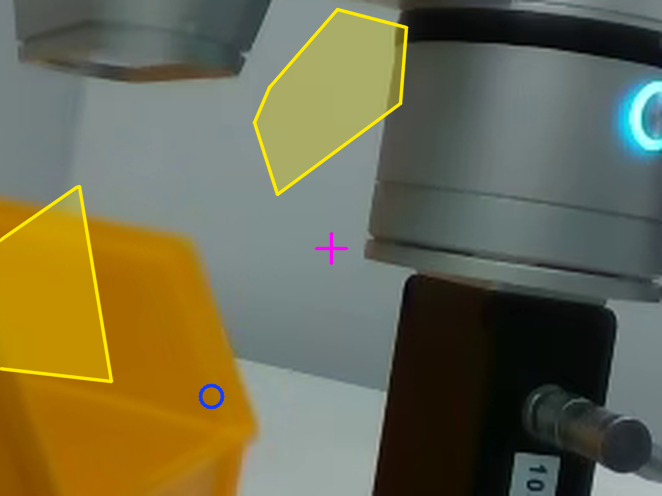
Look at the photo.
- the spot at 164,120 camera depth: 920 mm
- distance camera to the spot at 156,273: 528 mm
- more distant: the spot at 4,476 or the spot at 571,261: the spot at 4,476
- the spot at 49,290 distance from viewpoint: 540 mm
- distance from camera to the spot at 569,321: 289 mm
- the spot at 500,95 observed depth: 284 mm
